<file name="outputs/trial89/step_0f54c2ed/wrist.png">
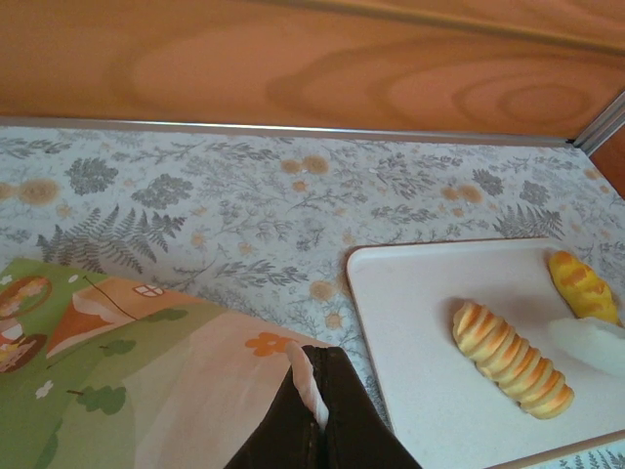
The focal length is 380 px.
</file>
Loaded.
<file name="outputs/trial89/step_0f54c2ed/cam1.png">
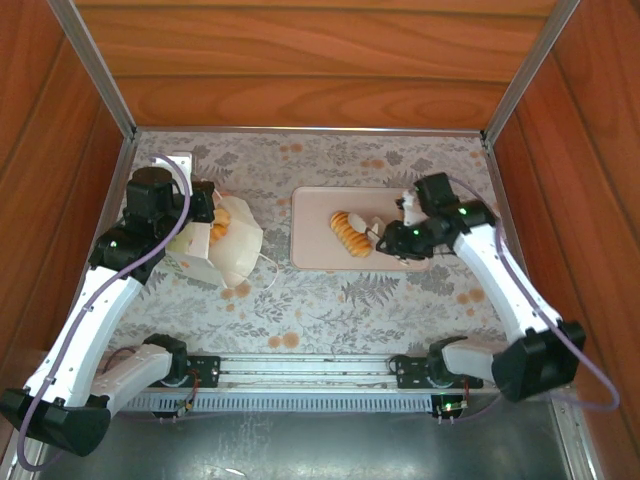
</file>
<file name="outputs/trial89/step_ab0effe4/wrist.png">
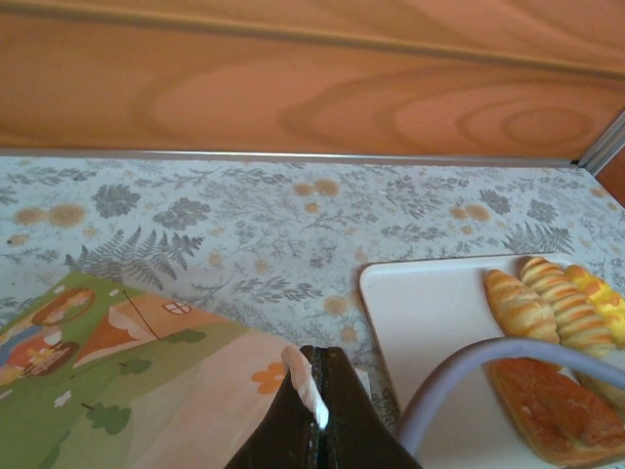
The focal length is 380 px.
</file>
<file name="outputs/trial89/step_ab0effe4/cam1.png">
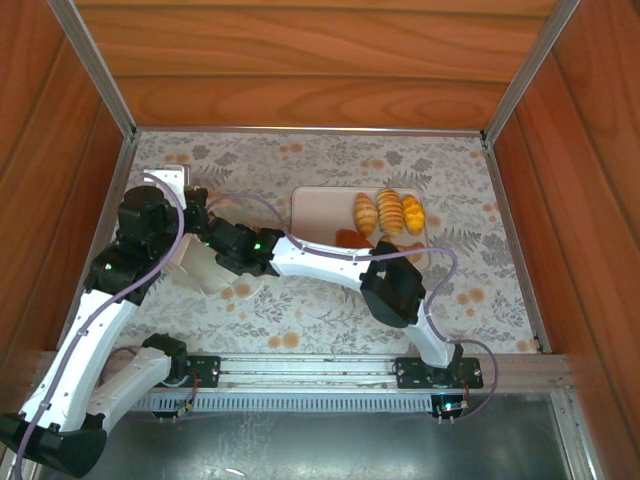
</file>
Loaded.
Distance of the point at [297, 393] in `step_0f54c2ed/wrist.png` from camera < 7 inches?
Yes.
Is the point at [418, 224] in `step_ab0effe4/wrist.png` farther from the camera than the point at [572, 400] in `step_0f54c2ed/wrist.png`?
Yes.
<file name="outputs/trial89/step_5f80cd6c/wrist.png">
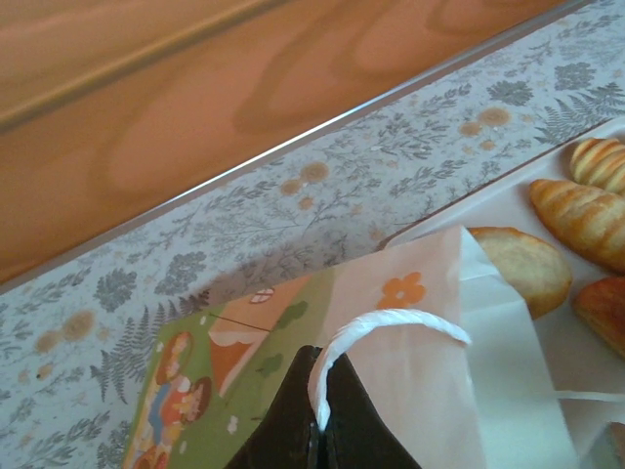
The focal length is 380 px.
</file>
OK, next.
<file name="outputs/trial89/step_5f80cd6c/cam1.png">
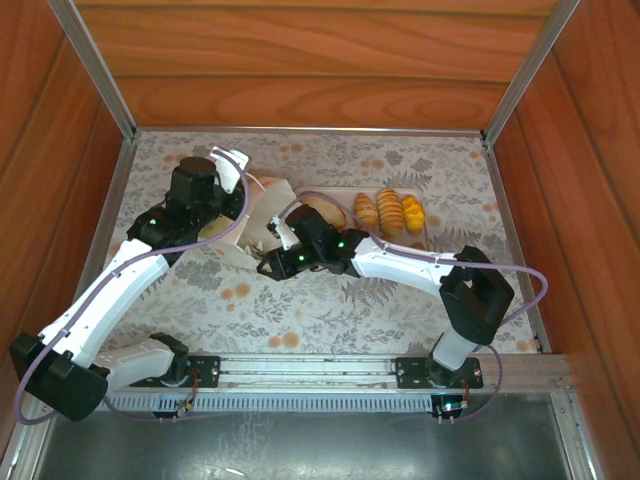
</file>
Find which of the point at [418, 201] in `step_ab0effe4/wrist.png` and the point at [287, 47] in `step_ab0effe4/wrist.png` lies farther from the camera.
The point at [418, 201] in `step_ab0effe4/wrist.png`.
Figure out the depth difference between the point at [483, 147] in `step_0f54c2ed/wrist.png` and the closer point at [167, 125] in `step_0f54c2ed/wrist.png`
6.1 inches.
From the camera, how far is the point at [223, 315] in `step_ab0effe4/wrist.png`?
16.8 inches.
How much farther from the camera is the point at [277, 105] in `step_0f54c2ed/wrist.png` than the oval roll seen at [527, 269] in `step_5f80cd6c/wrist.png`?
10.7 inches.
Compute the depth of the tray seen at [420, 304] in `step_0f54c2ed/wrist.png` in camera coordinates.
18.6 inches.
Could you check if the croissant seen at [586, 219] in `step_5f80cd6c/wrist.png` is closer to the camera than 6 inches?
No.
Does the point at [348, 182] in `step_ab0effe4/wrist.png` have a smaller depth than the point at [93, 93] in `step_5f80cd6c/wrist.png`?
No.
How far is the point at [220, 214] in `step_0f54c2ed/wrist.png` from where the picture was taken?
19.0 inches.
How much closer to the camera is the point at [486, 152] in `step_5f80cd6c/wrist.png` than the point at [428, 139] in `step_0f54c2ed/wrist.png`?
7.7 inches.
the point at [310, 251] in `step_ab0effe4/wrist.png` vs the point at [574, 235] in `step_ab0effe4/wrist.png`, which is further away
The point at [574, 235] in `step_ab0effe4/wrist.png`.
